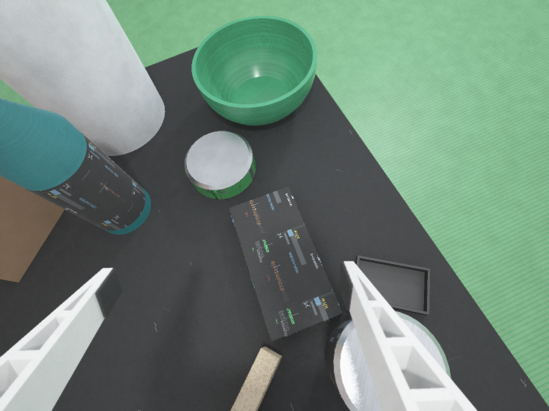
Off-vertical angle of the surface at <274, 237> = 90°
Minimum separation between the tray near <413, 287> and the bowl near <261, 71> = 7.5 inches
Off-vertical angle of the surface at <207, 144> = 90°
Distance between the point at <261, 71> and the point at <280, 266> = 11.8 inches
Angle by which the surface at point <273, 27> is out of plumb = 4°
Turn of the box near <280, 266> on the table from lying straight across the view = 71°
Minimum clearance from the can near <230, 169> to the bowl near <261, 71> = 0.5 inches
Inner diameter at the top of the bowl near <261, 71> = 5.8 inches
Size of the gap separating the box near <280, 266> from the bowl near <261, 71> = 3.5 inches
